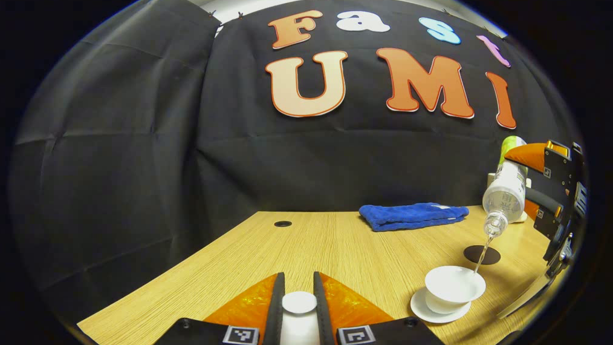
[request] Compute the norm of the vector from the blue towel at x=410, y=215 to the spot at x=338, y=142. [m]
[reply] 0.381 m
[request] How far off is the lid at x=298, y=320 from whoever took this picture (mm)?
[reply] 78 mm
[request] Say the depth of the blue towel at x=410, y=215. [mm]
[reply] 535 mm
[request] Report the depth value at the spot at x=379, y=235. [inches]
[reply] 18.9 in
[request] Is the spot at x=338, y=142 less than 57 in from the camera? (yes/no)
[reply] yes
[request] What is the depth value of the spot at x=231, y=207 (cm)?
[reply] 77.5 cm
